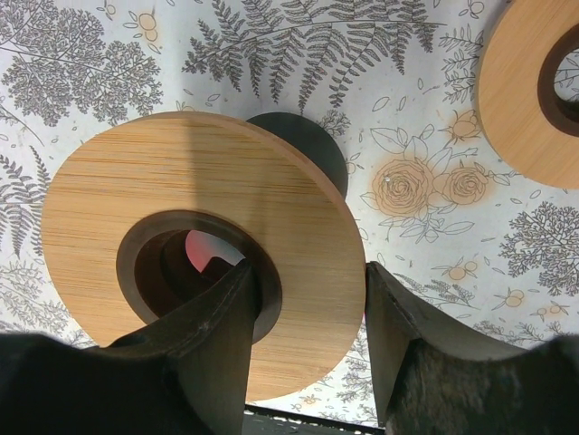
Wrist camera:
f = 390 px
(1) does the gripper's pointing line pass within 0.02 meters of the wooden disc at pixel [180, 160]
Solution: no
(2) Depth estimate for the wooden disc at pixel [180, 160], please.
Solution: 0.119 meters
